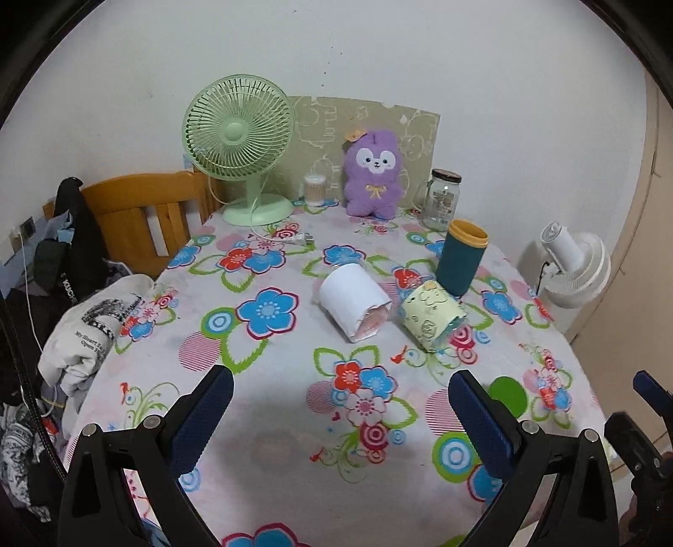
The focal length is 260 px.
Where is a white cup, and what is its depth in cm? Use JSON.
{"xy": [353, 301], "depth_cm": 27.3}
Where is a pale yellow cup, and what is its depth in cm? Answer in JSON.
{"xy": [430, 314], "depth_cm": 26.9}
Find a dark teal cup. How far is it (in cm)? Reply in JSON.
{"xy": [460, 262], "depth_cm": 34.8}
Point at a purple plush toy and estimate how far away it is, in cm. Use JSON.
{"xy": [374, 172], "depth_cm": 53.3}
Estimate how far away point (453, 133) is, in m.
0.538
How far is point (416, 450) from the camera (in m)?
0.202
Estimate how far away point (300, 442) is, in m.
0.204
